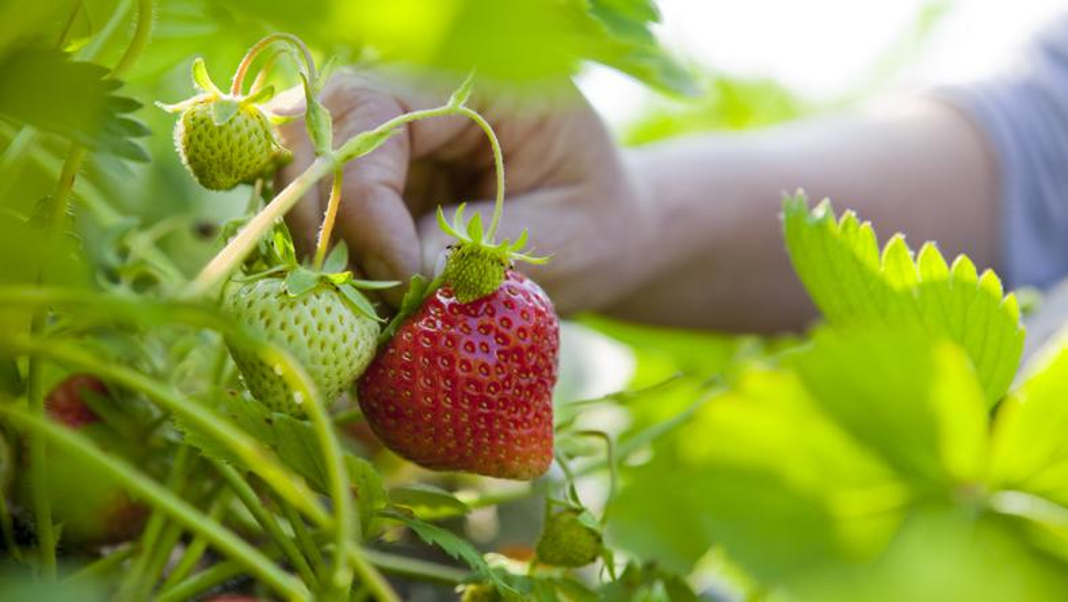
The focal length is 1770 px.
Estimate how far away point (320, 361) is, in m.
0.299
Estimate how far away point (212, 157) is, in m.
0.305
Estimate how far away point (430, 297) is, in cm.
33.0
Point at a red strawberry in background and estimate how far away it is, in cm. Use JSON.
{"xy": [470, 369], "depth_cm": 32.6}
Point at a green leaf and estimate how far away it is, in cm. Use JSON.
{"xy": [903, 289], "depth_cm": 31.2}
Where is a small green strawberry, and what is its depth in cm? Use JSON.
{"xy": [305, 327], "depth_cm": 29.9}
